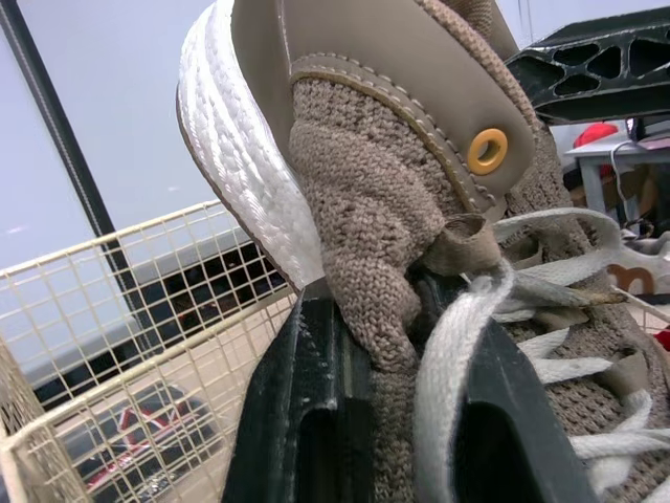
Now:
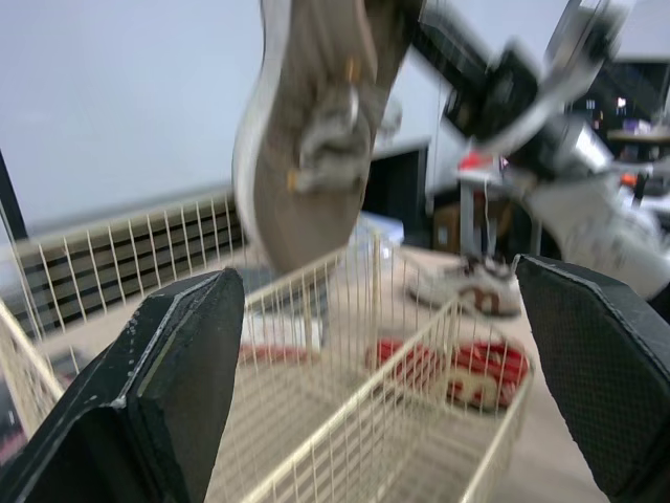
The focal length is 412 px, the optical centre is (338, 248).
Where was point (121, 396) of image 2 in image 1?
on the gripper
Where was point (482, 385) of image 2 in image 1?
hidden
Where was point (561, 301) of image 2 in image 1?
on the gripper
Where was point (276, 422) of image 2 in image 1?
hidden
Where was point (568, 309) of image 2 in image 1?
on the gripper
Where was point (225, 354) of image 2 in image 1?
on the gripper
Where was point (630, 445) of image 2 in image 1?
on the gripper
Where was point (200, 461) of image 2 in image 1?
on the gripper
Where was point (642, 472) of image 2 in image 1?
on the gripper
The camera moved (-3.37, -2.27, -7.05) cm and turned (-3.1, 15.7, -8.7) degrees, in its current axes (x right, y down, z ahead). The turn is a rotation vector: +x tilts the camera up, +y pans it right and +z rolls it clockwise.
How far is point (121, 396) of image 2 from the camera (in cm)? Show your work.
Match in image 1: it moves with the camera, so can't triangulate
Depth ~ 5.5 cm
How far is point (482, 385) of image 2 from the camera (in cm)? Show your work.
Match in image 1: hidden, so can't triangulate
Depth ~ 38.8 cm
